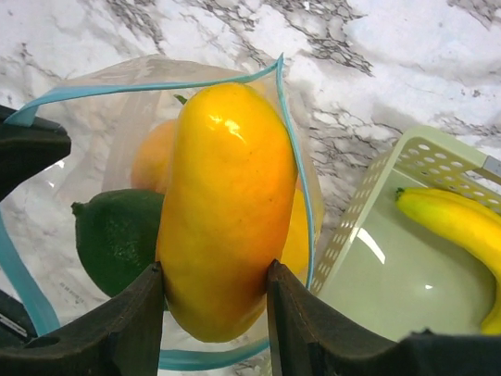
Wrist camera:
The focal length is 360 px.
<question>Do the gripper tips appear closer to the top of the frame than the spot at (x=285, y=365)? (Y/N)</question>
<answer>Y.</answer>
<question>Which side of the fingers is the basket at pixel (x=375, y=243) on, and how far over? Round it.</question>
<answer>6 in right.</answer>
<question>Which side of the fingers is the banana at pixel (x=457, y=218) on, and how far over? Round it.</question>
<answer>7 in right.</answer>
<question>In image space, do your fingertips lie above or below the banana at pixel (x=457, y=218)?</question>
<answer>Below.</answer>
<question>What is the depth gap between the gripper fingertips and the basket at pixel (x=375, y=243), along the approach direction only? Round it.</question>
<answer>About 5 in.</answer>
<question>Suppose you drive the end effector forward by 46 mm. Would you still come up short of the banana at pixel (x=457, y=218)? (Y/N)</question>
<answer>Y.</answer>
